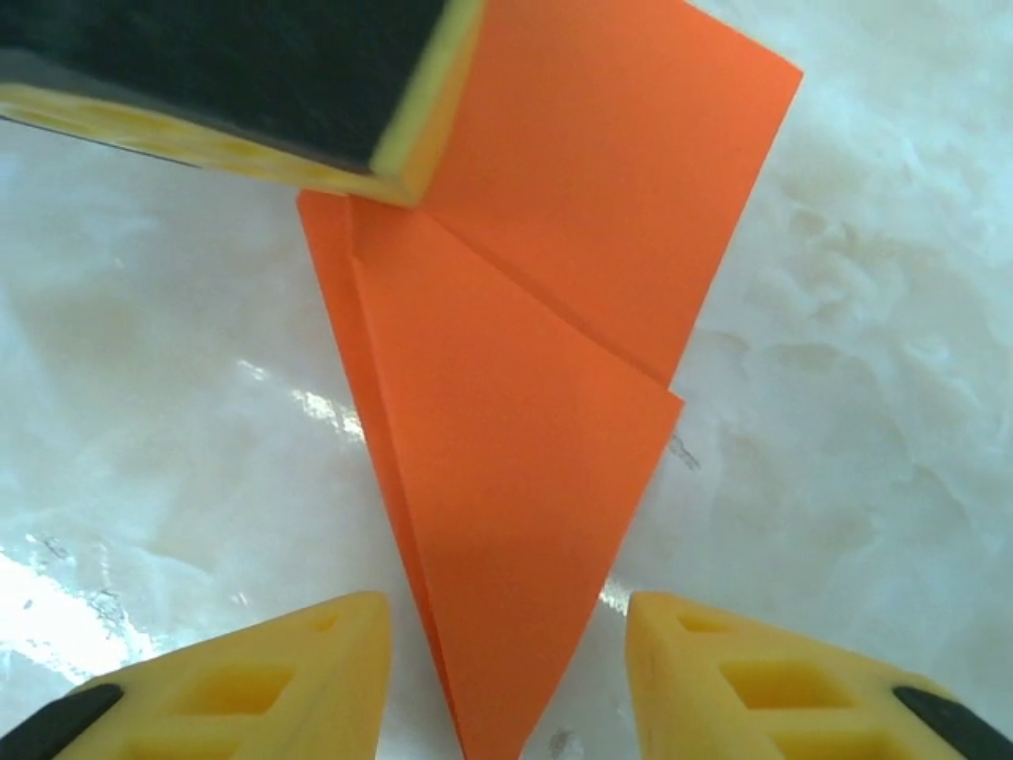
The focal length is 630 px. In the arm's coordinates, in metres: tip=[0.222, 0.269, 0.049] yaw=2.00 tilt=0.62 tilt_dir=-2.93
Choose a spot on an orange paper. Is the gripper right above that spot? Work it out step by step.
Orange paper: pixel (599, 214)
Going straight down, the gripper lands at: (489, 591)
Error right in the image ~ 0.025 m
Error up in the image ~ 0.080 m
Image right, in the arm's axes = (cos(yaw), sin(yaw)) = (cos(2.00), sin(2.00)) = (-0.416, 0.909)
Image up, in the arm's axes = (-sin(yaw), cos(yaw)) = (-0.909, -0.416)
Move = error right * image right + error up * image up = 0.025 * (-0.416, 0.909) + 0.080 * (-0.909, -0.416) = (-0.083, -0.011) m
New position = tip + move = (0.222, 0.269) + (-0.083, -0.011) = (0.139, 0.258) m
Length of the move = sqrt((-0.083)**2 + (-0.011)**2) = 0.084 m
Lined up (within 0.02 m)? 0.084 >= 0.02, so no
